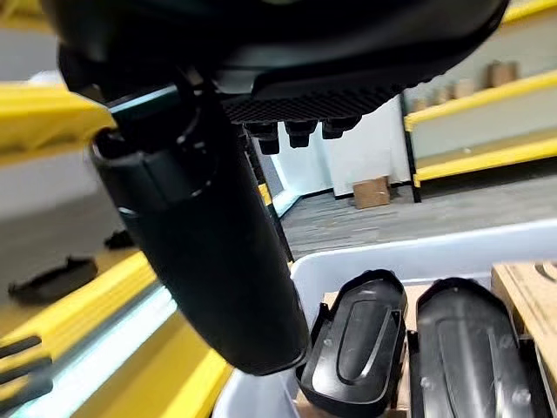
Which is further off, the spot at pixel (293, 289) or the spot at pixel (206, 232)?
The spot at pixel (293, 289)

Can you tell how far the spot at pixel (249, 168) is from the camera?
7.0 cm

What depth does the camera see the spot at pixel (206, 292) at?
7.1 cm

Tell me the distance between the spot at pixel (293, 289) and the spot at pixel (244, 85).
6.2 cm

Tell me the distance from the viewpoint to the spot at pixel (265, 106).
7.7 cm

